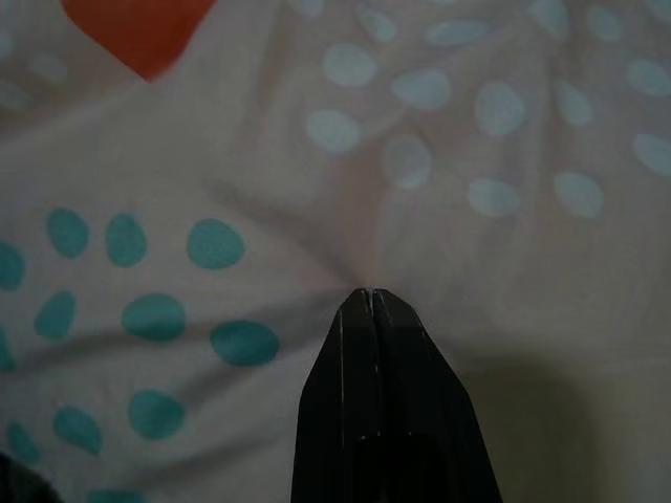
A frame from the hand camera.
<question>Estimate how far from the lens pixel (392, 203) is.</question>
<answer>4.4 in</answer>
<question>What depth would a depth sensor at the camera report for pixel (94, 117)?</question>
<answer>4.9 in</answer>
<question>In this picture, how far from the camera is pixel (474, 281)?</question>
<answer>4.2 in</answer>
<question>Please report the distance between the lens and pixel (336, 265).</question>
<answer>4.3 in</answer>
